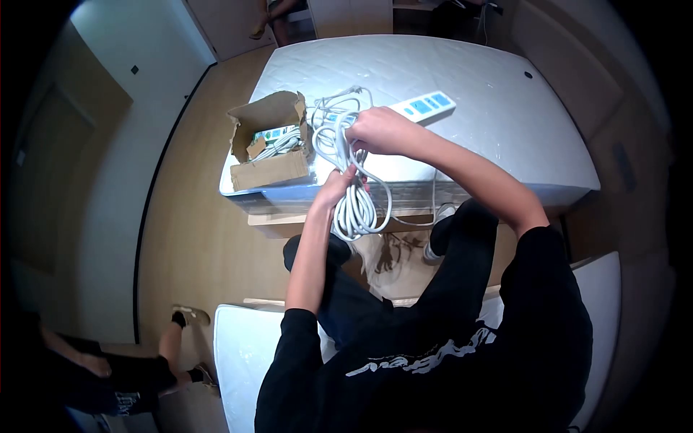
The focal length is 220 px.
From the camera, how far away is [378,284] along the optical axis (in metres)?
1.03

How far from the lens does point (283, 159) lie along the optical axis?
64.6 cm

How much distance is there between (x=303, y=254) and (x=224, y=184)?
622 millimetres

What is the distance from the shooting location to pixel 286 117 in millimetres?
875

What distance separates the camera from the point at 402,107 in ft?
1.13

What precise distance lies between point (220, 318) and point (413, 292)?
818mm

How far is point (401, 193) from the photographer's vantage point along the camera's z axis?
2.439 feet

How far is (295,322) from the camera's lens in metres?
0.36

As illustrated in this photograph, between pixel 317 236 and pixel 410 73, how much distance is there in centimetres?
93.1

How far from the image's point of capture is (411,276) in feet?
3.27

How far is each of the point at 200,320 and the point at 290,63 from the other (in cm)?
152.2

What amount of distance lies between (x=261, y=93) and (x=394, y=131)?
97.7cm

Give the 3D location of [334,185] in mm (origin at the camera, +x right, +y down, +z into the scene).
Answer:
(-17, -51, 385)

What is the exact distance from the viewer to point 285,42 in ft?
5.09

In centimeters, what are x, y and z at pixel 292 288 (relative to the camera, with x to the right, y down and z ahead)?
(-9.6, 13.6, 38.7)

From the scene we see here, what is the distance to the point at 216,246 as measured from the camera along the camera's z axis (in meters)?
1.14

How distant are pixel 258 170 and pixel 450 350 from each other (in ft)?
2.19

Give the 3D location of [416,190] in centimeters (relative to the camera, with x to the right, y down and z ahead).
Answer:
(26.4, -9.0, 78.5)
